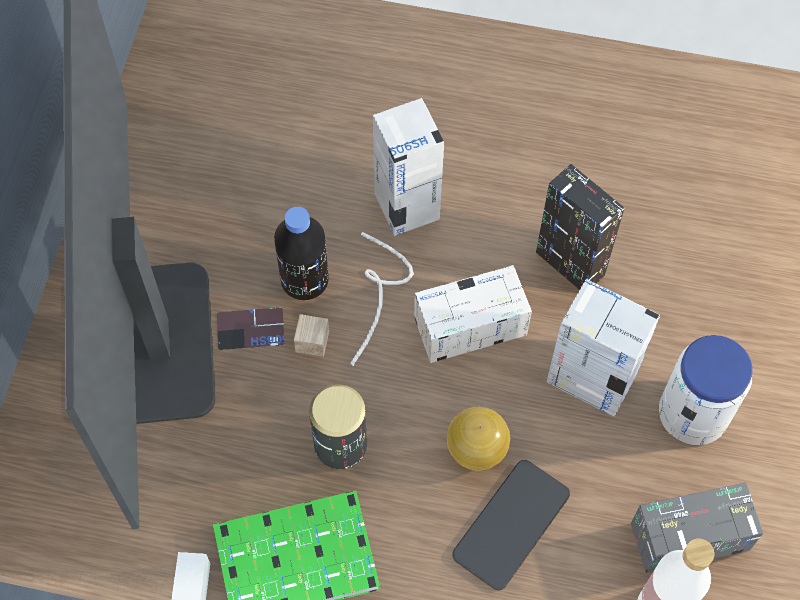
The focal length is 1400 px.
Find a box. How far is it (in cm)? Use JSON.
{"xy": [601, 347], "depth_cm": 163.6}
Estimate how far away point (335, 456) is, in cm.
170.0
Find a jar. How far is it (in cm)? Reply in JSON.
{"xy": [705, 389], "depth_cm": 163.3}
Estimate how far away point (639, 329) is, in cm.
163.4
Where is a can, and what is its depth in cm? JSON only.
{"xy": [338, 426], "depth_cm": 164.0}
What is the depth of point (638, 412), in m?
1.780
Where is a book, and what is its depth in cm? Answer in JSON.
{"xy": [298, 552], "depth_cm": 167.7}
